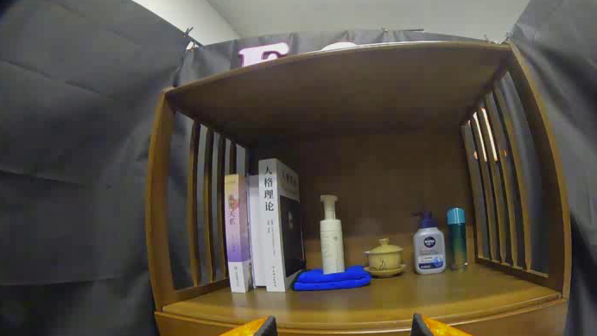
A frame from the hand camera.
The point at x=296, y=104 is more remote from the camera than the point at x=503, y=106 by 14 centimeters.
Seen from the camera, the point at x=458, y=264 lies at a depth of 44 centimeters.
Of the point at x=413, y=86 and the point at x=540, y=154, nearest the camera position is the point at x=540, y=154.
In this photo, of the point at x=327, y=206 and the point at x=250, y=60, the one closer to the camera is the point at x=327, y=206.
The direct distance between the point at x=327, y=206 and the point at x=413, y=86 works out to 30 centimeters.
